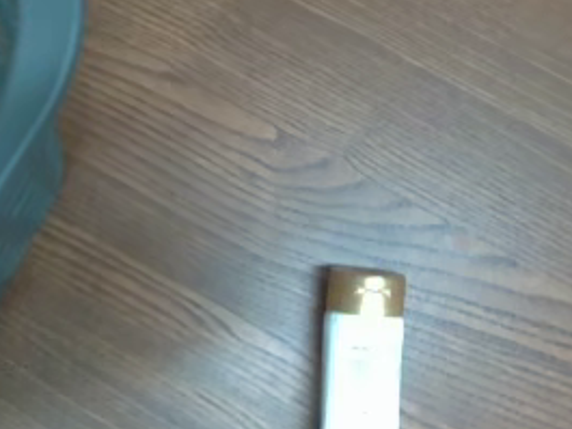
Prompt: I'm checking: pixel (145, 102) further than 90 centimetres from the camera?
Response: No

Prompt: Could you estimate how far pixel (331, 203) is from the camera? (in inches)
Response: About 18.7 inches from the camera.

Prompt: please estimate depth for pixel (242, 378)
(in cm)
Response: 45.7 centimetres.

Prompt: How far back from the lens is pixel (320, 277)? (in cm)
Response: 47.0 centimetres, roughly.

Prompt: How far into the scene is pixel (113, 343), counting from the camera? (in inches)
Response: The camera is 17.6 inches from pixel (113, 343).

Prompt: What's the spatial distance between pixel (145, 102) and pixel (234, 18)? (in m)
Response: Straight line: 0.085 metres.

